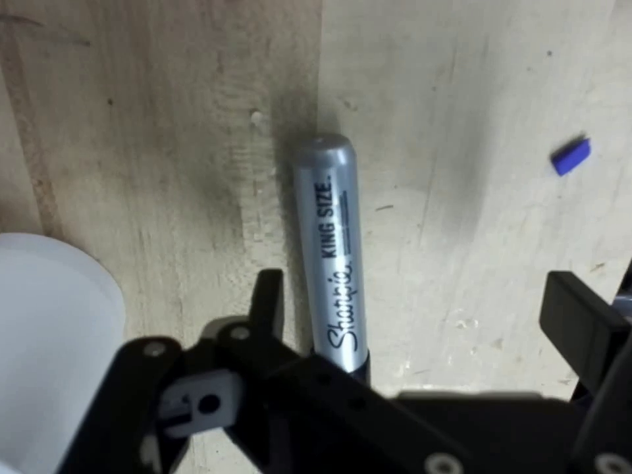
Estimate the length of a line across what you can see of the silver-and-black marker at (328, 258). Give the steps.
Physical span ≈ 2.0 cm
Opposite edges: (303, 260), (361, 256)
Span in pixels = √((361 - 303)² + (260 - 256)²) = 58 px
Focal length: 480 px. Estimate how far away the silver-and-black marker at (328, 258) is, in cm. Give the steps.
Depth = focal length · physical span / span in pixels = 480 · 2.0 / 58 = 16.6 cm
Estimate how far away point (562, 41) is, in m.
0.156
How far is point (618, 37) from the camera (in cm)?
15.7
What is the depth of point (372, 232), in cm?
18.3
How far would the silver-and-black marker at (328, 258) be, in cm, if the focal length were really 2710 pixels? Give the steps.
Depth = focal length · physical span / span in pixels = 2710 · 2.0 / 58 = 93.4 cm
